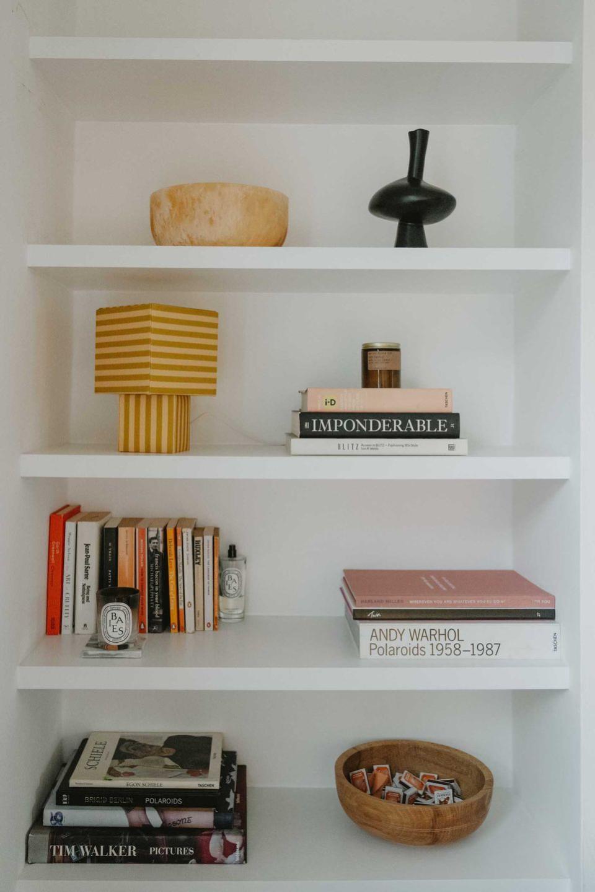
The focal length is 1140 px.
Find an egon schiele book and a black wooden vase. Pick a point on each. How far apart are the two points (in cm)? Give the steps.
Egon schiele book: pixel (150, 760), depth ≈ 201.8 cm
Black wooden vase: pixel (413, 198), depth ≈ 193.5 cm
Gap across the image ≈ 107.9 cm
Depth gap = 201.8 - 193.5 = 8.3 cm
Straight-line distance = √(gap across the image² + depth gap²) = √(107.9² + 8.3²) = 108.2 cm
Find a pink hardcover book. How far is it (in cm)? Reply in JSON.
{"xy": [444, 588], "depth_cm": 200.3}
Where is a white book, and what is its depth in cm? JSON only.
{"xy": [456, 640], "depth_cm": 192.7}
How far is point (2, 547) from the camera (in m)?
1.81
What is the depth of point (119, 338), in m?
1.94
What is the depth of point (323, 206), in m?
2.17
